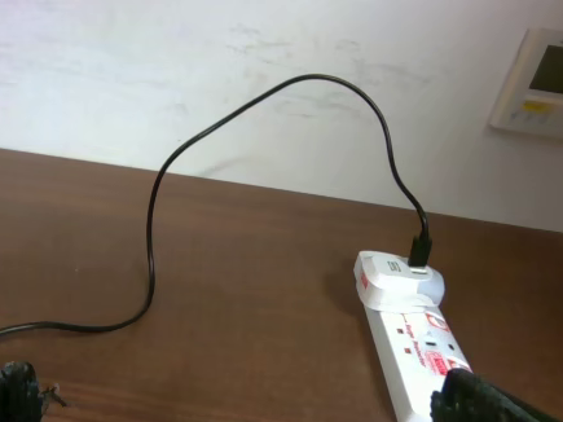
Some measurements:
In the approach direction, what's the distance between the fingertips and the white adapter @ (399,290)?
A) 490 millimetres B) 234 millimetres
B
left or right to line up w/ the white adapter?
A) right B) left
A
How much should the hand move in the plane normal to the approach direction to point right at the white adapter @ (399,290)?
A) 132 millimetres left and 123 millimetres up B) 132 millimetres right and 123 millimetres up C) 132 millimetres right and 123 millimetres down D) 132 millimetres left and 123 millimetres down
C
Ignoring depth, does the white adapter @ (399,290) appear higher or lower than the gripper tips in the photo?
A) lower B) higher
B
